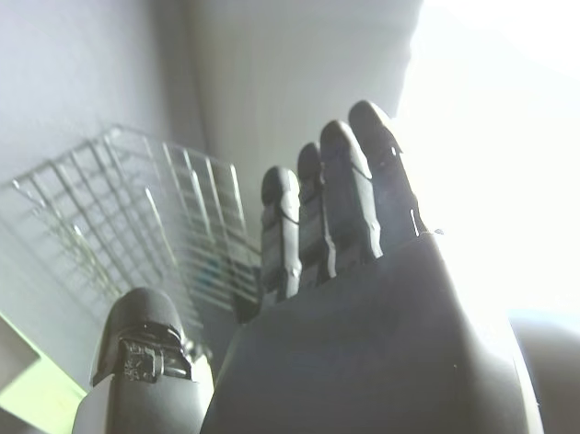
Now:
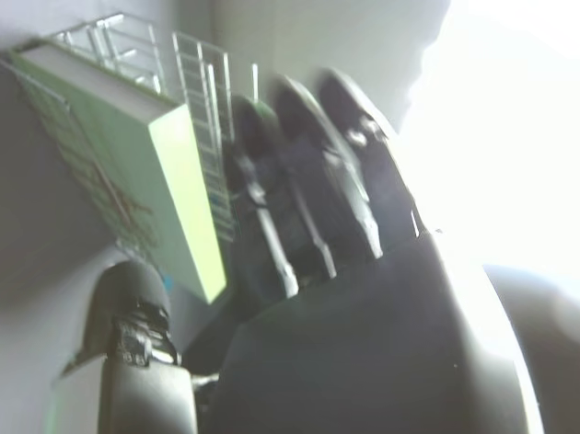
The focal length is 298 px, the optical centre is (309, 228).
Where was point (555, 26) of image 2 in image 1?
[499, 97]
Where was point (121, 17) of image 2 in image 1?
[119, 130]
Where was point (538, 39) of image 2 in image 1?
[486, 109]
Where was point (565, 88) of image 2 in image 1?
[521, 146]
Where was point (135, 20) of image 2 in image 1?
[131, 133]
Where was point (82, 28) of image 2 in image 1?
[86, 146]
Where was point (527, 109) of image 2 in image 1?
[489, 167]
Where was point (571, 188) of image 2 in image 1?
[548, 230]
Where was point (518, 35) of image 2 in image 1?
[468, 107]
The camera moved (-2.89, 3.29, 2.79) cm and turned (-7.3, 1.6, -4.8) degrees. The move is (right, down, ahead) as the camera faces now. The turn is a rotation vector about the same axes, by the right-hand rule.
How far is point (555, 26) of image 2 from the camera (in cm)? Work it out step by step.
Match in image 1: (499, 97)
Lens distortion: too large to triangulate
Estimated depth ≈ 29.0 cm
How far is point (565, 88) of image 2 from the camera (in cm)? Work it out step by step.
Match in image 1: (521, 146)
Lens distortion: too large to triangulate
Estimated depth ≈ 32.7 cm
